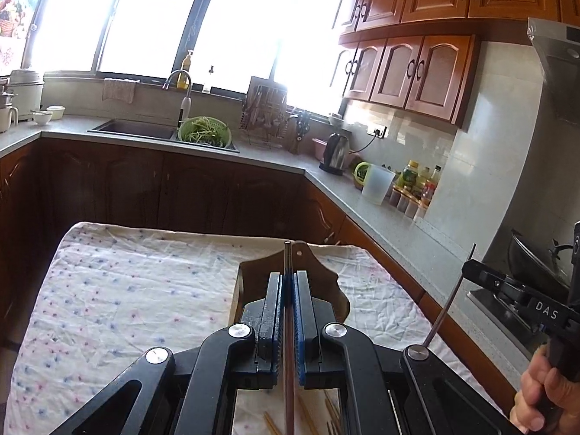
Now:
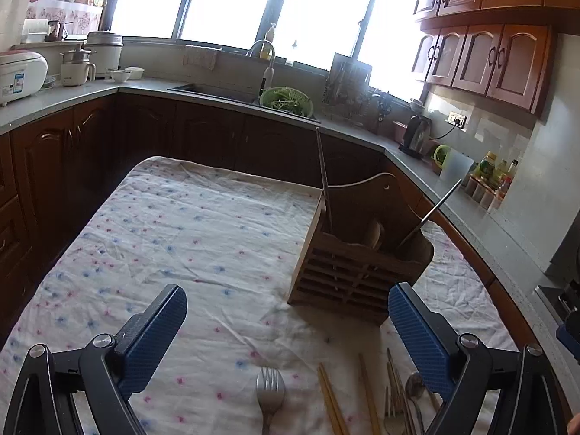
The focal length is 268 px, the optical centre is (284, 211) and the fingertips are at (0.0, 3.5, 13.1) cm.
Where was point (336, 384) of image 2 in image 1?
[282, 426]
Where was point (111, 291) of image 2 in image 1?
[73, 378]
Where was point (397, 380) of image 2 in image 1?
[336, 411]
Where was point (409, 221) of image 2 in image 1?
[323, 277]
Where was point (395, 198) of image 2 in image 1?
[308, 260]
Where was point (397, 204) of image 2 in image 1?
[311, 264]
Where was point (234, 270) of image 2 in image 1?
[174, 339]
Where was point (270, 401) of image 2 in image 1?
out of view
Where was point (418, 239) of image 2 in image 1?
[334, 291]
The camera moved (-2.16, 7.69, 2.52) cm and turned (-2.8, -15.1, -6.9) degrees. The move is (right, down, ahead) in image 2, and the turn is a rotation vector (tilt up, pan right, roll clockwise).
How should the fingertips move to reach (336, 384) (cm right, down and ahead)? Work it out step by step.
Match in image 1: (282, 426)
Lens distortion: too large to triangulate
Depth ≈ 24.5 cm
Right of the camera ≈ 5.6 cm
Down from the camera ≈ 18.8 cm
Offset = (right, down, depth) - fingertips = (5.6, 18.8, 24.5) - (0.0, 3.5, 13.1) = (5.6, 15.3, 11.4) cm
Between the fingers? no
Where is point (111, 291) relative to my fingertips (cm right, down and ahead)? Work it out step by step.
Match in image 1: (73, 378)
Lens distortion: too large to triangulate
Depth ≈ 25.9 cm
Right of the camera ≈ -20.5 cm
Down from the camera ≈ 9.4 cm
Offset = (right, down, depth) - fingertips = (-20.5, 9.4, 25.9) - (0.0, 3.5, 13.1) = (-20.5, 5.9, 12.8) cm
Between the fingers? no
